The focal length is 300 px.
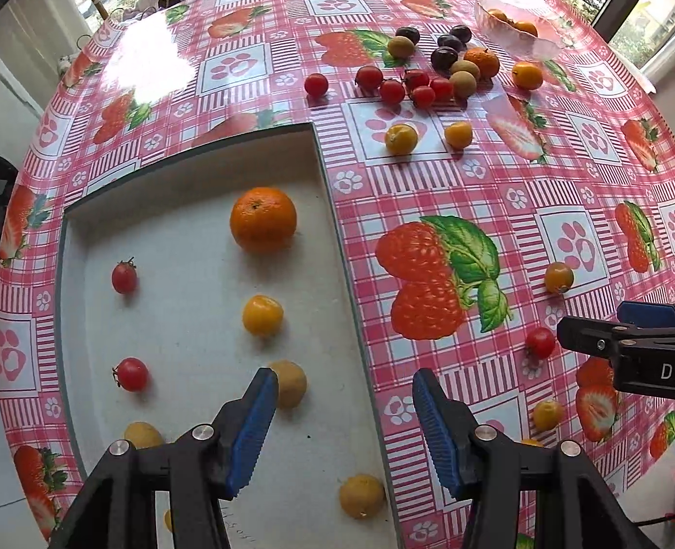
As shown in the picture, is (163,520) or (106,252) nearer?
(163,520)

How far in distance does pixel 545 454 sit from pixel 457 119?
0.806ft

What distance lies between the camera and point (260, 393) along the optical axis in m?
0.096

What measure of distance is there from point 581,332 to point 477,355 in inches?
2.71

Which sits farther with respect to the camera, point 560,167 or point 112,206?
point 560,167

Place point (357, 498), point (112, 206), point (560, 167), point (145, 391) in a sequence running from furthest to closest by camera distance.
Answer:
1. point (560, 167)
2. point (112, 206)
3. point (145, 391)
4. point (357, 498)

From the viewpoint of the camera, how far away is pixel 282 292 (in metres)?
0.177

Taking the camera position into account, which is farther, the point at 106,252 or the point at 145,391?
the point at 106,252

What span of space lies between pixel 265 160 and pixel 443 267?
0.137 meters

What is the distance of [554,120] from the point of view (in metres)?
0.225

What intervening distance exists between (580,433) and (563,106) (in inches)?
13.32

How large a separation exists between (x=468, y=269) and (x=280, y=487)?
18.2cm

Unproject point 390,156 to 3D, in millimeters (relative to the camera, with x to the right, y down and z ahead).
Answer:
(38, -86, 205)

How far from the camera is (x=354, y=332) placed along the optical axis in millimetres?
171

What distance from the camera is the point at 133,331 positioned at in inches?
6.69

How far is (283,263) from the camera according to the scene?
18.1cm

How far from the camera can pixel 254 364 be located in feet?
0.542

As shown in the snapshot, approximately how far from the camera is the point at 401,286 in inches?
7.12

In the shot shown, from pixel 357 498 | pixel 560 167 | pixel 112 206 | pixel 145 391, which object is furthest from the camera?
pixel 560 167

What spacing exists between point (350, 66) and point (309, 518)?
0.357 m

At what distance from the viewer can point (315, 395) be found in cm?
16.1

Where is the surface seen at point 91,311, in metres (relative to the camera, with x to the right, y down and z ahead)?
(-0.191, 0.024, 0.174)

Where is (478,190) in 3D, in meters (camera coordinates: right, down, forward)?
(0.103, -0.064, 0.199)
